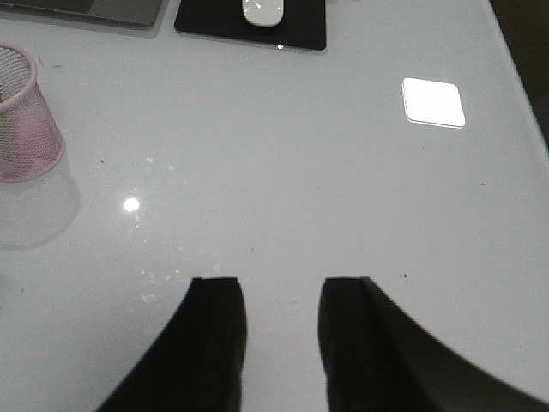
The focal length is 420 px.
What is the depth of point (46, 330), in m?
0.346
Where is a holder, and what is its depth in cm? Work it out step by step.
Location: (26, 116)
Endpoints: (32, 58), (32, 178)
Apparent span = 178 - 58 = 120 px
True span ≈ 11.6 cm
Depth = focal length · true span / apparent span = 420 · 11.6 / 120 = 40.6 cm
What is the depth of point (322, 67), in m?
0.564
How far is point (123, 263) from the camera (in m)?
0.385
